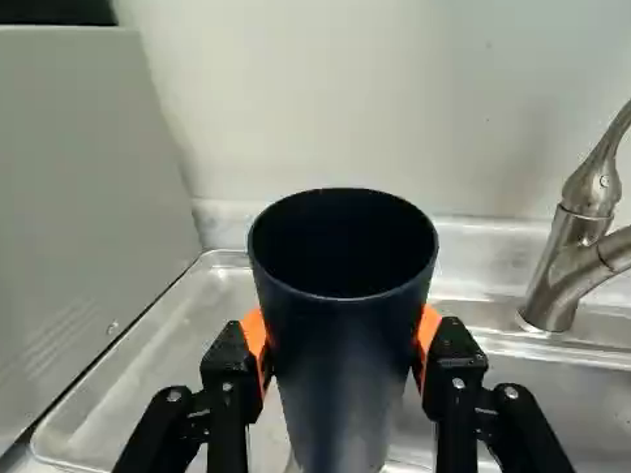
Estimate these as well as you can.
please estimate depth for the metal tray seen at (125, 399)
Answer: 327 mm
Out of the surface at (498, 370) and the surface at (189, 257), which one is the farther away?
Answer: the surface at (189, 257)
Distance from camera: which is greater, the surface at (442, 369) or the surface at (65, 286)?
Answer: the surface at (65, 286)
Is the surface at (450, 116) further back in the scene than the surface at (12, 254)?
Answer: yep
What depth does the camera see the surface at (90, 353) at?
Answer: 330 mm
